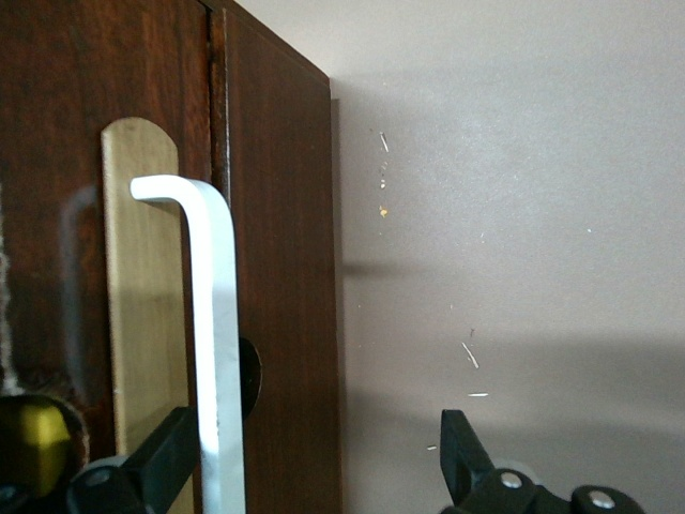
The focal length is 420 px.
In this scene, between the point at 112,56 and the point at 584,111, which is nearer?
the point at 112,56

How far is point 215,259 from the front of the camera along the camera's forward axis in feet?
0.420

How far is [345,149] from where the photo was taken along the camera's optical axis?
0.896 ft

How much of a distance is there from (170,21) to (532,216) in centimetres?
19.6

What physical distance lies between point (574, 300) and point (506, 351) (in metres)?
0.046

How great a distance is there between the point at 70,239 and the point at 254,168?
8.9 cm

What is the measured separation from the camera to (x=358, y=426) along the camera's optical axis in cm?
28.0

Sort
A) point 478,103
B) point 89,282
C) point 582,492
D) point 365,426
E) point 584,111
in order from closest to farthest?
point 582,492 < point 89,282 < point 584,111 < point 478,103 < point 365,426

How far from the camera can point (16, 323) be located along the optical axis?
0.349 ft

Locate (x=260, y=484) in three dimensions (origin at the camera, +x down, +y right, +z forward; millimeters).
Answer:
(103, -39, 190)

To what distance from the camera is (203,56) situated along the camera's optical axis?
17.0 cm

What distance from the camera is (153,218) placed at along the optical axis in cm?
14.2

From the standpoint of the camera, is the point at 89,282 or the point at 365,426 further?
the point at 365,426

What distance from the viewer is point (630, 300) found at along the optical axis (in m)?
0.212

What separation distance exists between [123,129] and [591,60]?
22.3cm

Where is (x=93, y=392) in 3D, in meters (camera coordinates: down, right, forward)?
(0.040, -0.076, 0.125)

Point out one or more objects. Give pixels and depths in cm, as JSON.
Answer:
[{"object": "white bar", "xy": [214, 353], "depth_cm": 12.7}]

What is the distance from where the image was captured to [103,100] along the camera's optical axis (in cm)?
12.9
